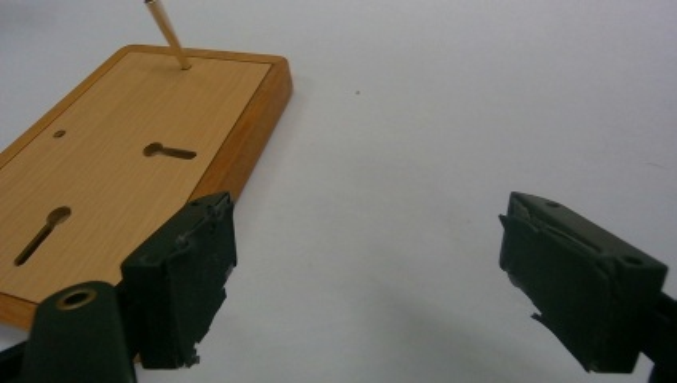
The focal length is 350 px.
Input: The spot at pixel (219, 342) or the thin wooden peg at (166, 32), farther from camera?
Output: thin wooden peg at (166, 32)
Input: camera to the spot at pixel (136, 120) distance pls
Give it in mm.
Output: 183
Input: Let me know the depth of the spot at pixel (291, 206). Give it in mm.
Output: 169
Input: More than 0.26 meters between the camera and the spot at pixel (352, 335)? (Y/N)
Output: N
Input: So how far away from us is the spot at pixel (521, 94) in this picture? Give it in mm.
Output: 202
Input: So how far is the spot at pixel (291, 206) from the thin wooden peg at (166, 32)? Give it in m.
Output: 0.120
